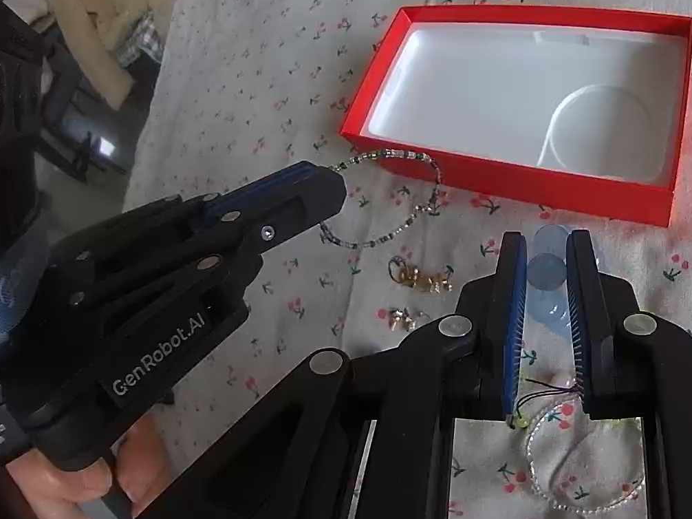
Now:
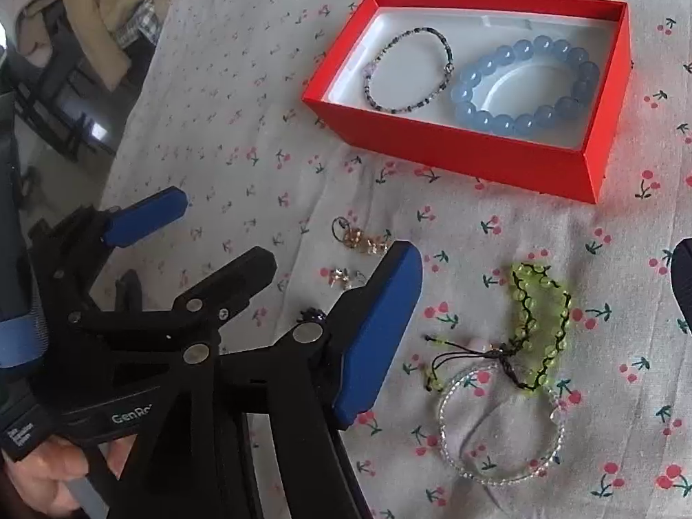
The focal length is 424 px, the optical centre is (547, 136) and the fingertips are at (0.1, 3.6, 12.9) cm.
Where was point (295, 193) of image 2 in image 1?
[339, 229]
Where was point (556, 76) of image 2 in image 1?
[624, 98]
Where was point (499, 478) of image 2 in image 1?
[593, 505]
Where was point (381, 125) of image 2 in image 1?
[432, 156]
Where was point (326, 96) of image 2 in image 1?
[366, 126]
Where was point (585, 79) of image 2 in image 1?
[660, 103]
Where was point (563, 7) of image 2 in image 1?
[623, 22]
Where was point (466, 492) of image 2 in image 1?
out of view
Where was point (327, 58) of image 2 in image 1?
[362, 82]
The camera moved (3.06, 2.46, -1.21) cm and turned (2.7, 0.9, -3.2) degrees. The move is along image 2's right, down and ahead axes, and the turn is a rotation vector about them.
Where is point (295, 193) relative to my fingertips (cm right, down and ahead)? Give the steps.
Same point in image 1: (339, 229)
Lens distortion: large, but it has little effect on this depth
With the camera's turn undone = (339, 229) rotated by (-2.7, -0.9, 3.2) degrees = (323, 239)
Disparity in y = 239 - 193 = 46 px
Pixels from centre = 239 - 136 = 103 px
Depth = (focal length · move down - pixels from centre · move ahead) / disparity = (424 · 2.46 - 103 · (-1.21)) / 46 = (1043.04 - (-124.63)) / 46 = 1167.67 / 46 = 25.4 cm
Right of the camera ≈ -17.4 cm
Down from the camera ≈ 3.9 cm
From the fingertips = (right, down, depth) - fingertips = (-17.4, 3.9, 25.4) - (0.1, 3.6, 12.9) = (-17.5, 0.3, 12.5) cm
Is that point where the fingertips would close? no
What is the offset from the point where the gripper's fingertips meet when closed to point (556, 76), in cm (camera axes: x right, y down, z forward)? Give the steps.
Same point in image 1: (624, 98)
Lens distortion: small
With the camera's turn undone = (624, 98) rotated by (-2.7, -0.9, 3.2) degrees = (618, 122)
Disparity in x = 618 - 556 = 62 px
Pixels from centre = 618 - 547 = 71 px
Depth = (focal length · move right - pixels from centre · move ahead) / disparity = (424 · 3.06 - 71 · (-1.21)) / 62 = (1297.44 - (-85.91)) / 62 = 1383.35 / 62 = 22.3 cm
Right of the camera = (x - centre x) · depth / focal length = (556 - 547) · 22.3 / 424 = 0.5 cm
Down from the camera = (y - centre y) · depth / focal length = (76 - 136) · 22.3 / 424 = -3.2 cm
From the fingertips = (right, down, depth) - fingertips = (0.5, -3.2, 22.3) - (0.1, 3.6, 12.9) = (0.4, -6.8, 9.4) cm
Is that point where the fingertips would close? no
